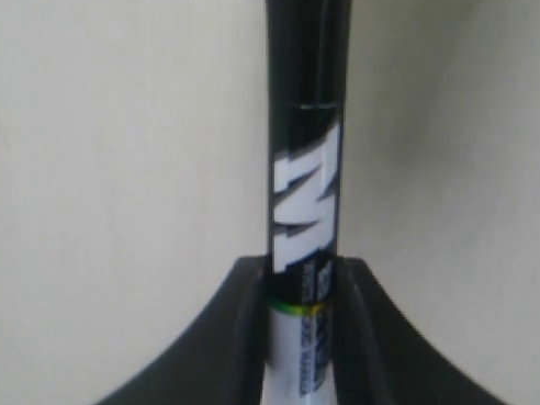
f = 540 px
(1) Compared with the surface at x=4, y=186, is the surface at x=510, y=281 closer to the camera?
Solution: yes
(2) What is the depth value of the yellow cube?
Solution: yellow cube not found
